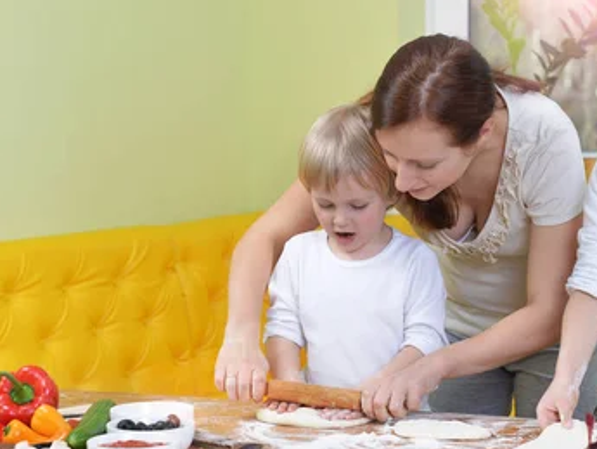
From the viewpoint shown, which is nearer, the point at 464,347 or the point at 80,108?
the point at 464,347

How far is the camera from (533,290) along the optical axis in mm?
2413

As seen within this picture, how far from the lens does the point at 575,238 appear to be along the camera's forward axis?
7.98 feet

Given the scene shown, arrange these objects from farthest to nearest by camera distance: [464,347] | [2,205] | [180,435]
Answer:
1. [2,205]
2. [464,347]
3. [180,435]

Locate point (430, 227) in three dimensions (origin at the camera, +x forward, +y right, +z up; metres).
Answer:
(2.55, 0.26, -0.01)

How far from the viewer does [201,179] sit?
14.3 ft

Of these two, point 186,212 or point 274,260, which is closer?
point 274,260

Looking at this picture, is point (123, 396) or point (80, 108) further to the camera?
point (80, 108)

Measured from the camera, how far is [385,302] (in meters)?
2.50

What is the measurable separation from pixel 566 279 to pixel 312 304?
0.50 meters

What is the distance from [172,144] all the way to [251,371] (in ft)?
6.67

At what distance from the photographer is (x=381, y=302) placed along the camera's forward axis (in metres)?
2.50

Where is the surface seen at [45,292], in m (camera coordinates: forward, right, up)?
(3.27, -0.64, -0.17)

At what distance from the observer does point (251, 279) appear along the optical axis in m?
2.63

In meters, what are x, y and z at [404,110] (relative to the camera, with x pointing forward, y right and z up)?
(2.18, 0.18, 0.19)

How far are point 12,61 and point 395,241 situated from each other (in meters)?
1.45

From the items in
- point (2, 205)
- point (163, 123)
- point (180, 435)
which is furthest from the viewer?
point (163, 123)

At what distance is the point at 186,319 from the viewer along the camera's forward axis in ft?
12.4

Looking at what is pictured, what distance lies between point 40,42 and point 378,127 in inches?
66.2

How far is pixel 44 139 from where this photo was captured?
363cm

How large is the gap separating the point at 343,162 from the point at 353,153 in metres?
0.03

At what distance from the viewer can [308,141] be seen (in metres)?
2.42

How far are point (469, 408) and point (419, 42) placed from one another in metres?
0.86
